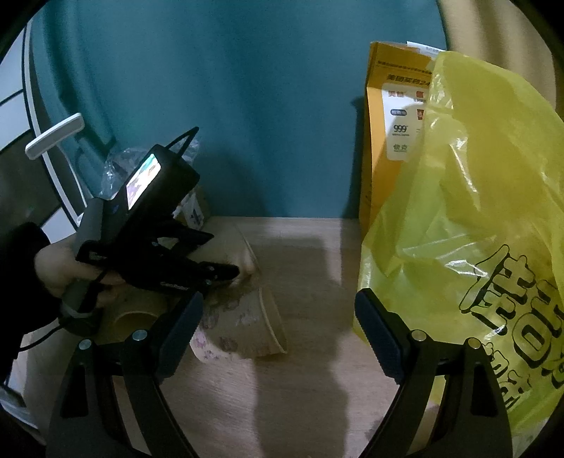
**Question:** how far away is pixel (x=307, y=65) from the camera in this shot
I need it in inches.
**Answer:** About 7.7 in

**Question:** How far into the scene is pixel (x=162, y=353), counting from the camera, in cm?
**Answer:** About 6.3 cm

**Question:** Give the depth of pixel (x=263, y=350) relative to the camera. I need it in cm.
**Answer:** About 17.6 cm

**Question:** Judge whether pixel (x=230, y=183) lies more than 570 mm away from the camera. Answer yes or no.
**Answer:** No

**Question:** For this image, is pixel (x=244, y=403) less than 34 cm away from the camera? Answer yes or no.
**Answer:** Yes

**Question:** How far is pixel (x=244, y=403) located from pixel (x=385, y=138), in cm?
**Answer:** About 29.5 cm

